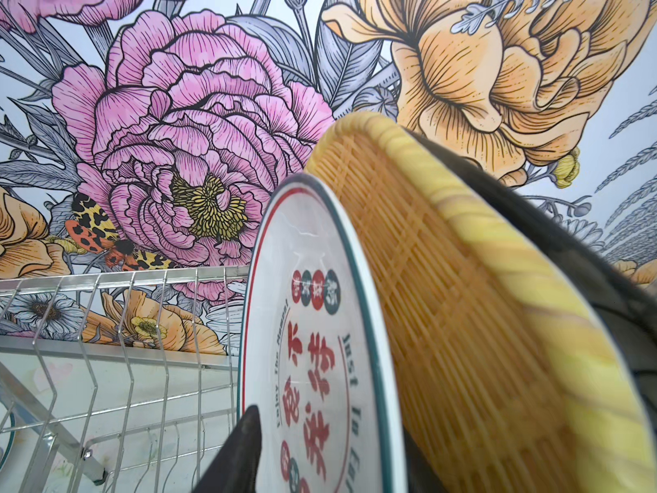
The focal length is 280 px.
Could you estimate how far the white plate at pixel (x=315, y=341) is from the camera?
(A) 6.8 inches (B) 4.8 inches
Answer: B
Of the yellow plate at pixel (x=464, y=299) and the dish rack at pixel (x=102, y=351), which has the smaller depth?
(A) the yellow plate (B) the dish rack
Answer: A
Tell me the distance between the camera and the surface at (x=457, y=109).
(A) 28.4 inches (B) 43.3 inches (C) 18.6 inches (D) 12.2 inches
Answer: D
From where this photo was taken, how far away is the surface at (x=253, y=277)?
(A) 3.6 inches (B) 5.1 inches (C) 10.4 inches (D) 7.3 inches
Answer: D
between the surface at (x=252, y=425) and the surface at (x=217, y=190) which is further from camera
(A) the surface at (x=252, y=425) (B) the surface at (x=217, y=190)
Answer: B
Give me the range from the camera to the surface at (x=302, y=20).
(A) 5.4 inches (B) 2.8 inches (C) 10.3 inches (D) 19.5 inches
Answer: C
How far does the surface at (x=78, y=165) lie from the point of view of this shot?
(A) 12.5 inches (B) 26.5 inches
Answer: A
